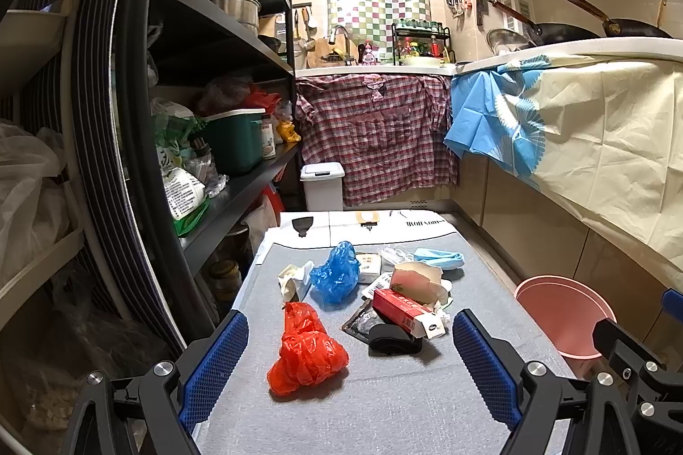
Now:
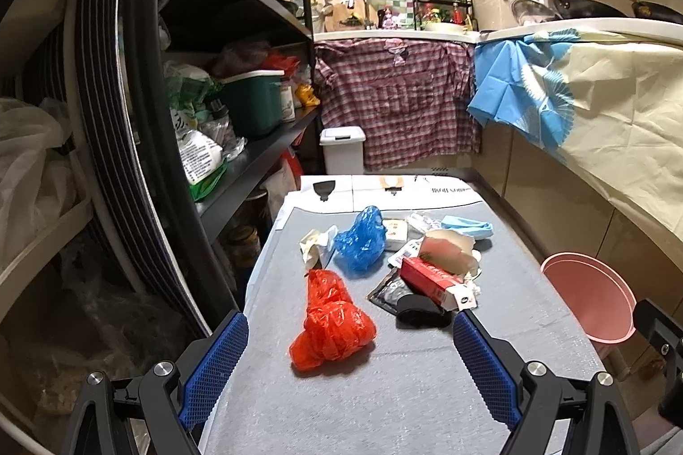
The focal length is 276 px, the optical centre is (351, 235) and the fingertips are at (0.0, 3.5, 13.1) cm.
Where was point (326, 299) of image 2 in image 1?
[301, 329]
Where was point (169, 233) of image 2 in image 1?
[155, 264]
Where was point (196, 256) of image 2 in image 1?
[179, 287]
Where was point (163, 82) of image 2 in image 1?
[151, 119]
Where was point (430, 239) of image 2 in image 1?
[399, 272]
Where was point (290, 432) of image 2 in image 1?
[268, 451]
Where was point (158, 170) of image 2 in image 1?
[145, 205]
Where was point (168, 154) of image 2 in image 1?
[154, 189]
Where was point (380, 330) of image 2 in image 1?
[353, 358]
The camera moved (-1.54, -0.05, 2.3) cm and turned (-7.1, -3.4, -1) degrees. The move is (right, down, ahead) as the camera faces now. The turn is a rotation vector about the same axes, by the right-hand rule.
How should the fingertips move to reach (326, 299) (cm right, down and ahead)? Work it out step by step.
Match in image 1: (301, 329)
Lens distortion: small
With the camera's turn undone = (301, 329) rotated by (7.1, 3.4, 1) degrees = (318, 291)
Shift in x = 318 - 326 = -8 px, too small to triangulate
Depth by eye: about 31.8 cm
Right of the camera = (x - centre x) * depth / focal length = (326 - 351) * 31.8 / 276 = -2.9 cm
Down from the camera = (y - centre y) * depth / focal length = (299 - 235) * 31.8 / 276 = 7.4 cm
From the fingertips = (right, down, depth) - fingertips = (-2.9, 7.4, 31.8) - (0.0, 3.5, 13.1) = (-2.9, 3.9, 18.7) cm
Is that point where the fingertips would close? no
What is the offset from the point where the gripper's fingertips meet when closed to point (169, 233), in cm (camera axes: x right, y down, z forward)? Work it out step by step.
Match in image 1: (155, 264)
Lens distortion: too large to triangulate
Depth by eye: about 24.9 cm
Right of the camera: about -19.5 cm
Down from the camera: about -0.3 cm
From the fingertips = (right, down, depth) - fingertips = (-19.5, -0.3, 24.9) - (0.0, 3.5, 13.1) = (-19.5, -3.8, 11.8) cm
Is that point where the fingertips would close? no
